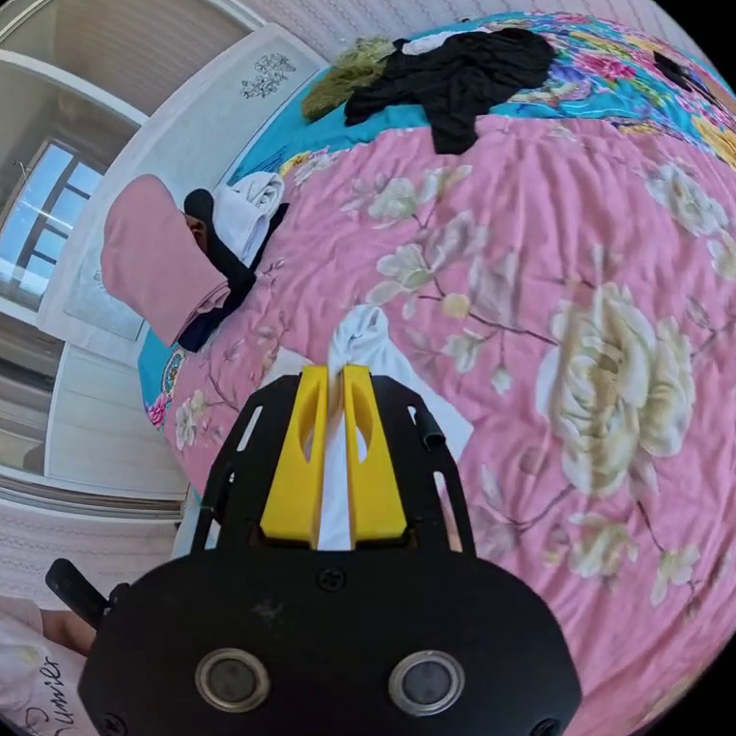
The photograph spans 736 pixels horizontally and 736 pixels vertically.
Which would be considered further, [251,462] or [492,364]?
[492,364]

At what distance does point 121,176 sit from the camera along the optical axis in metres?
0.678

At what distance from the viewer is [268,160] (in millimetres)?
894

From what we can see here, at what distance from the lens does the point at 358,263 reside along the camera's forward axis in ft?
1.396

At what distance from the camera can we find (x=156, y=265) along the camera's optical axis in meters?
0.437

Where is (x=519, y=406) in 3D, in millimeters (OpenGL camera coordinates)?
(161, -40, -265)

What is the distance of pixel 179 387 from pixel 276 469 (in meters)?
0.780

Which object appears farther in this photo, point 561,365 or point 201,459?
point 201,459

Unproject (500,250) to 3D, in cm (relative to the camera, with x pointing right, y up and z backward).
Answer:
(17.4, 14.8, -31.0)

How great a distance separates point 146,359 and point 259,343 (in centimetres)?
83.7

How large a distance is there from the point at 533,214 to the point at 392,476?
14.69 inches

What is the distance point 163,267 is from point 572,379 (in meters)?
0.707

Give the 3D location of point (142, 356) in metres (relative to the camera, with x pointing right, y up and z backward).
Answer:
(-0.999, 0.049, -0.938)

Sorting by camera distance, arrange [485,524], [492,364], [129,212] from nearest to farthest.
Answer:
1. [485,524]
2. [492,364]
3. [129,212]

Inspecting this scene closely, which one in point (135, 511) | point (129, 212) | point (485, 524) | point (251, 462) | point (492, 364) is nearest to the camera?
point (251, 462)

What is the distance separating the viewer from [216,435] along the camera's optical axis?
492mm

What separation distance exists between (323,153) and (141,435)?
1.752 m

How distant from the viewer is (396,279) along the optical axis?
384mm

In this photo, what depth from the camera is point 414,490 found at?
0.069m

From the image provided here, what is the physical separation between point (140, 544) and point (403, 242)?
2172 millimetres

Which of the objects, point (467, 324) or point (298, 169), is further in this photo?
point (298, 169)

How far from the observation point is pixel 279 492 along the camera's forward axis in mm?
65

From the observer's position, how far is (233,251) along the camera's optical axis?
0.526m
